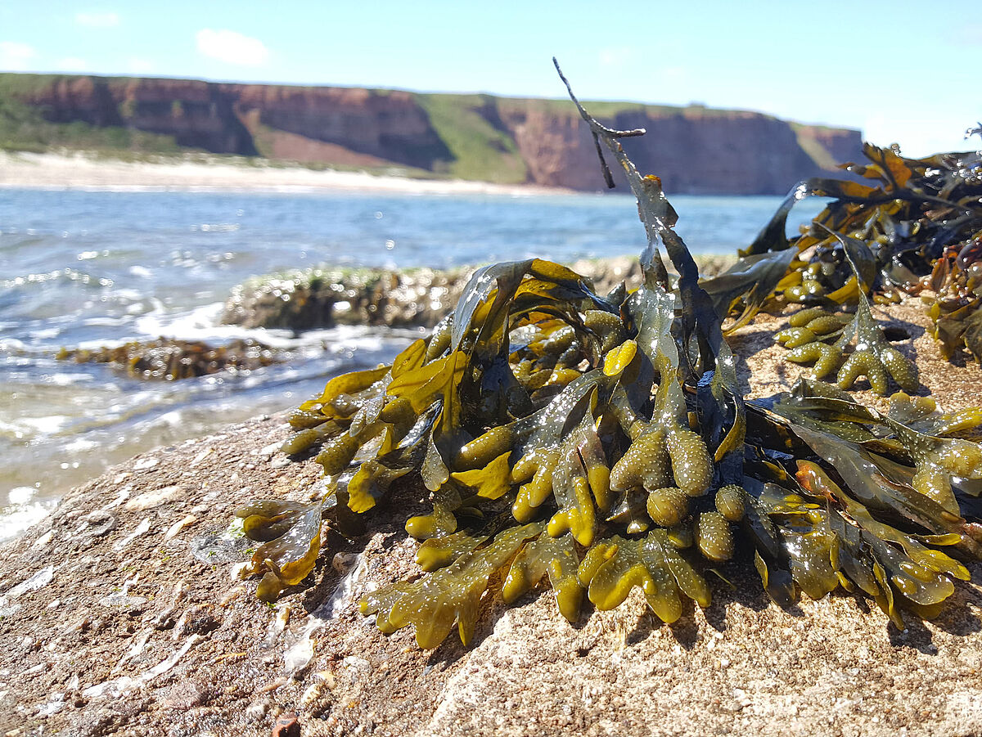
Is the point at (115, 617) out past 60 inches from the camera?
yes

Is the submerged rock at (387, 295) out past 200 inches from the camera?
no

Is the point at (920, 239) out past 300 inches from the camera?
no

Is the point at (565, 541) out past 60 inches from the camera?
yes

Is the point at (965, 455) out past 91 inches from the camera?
yes

